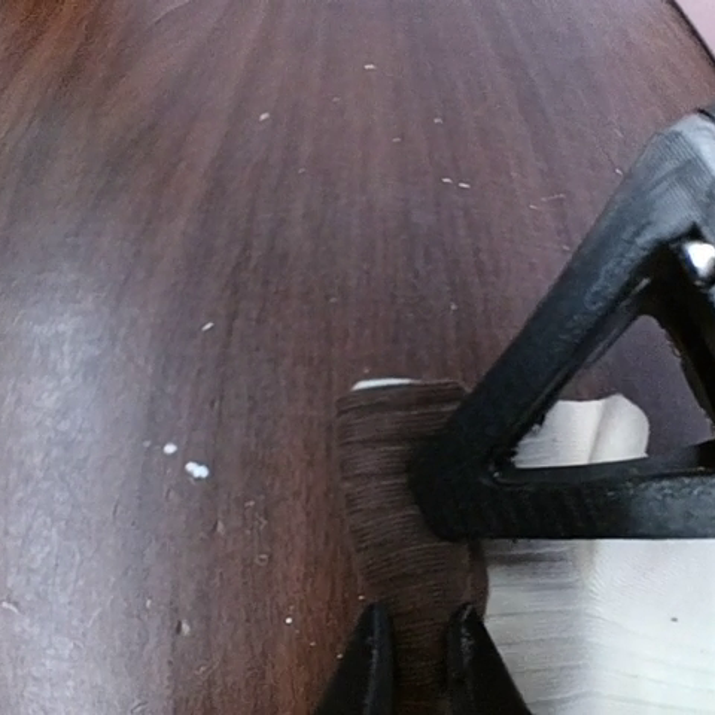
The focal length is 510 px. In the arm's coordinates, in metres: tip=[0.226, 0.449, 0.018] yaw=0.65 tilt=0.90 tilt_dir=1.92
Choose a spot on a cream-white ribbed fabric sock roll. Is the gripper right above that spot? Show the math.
Cream-white ribbed fabric sock roll: pixel (605, 626)
Where the gripper would land: (420, 624)
Error right in the image ≈ 0.052 m
Error up in the image ≈ -0.007 m
Image right, in the arm's axes = (cos(yaw), sin(yaw)) = (cos(0.65), sin(0.65)) = (0.796, 0.605)
Image up, in the arm's axes = (-sin(yaw), cos(yaw)) = (-0.605, 0.796)
Move = error right × image right + error up × image up = 0.052 × (0.796, 0.605) + (-0.007) × (-0.605, 0.796) = (0.046, 0.026) m
New position = tip + move = (0.226, 0.449) + (0.046, 0.026) = (0.272, 0.475) m
Length of the move = √(0.046² + 0.026²) = 0.053 m
Lined up (within 0.02 m)? 0.053 ≥ 0.02, so no
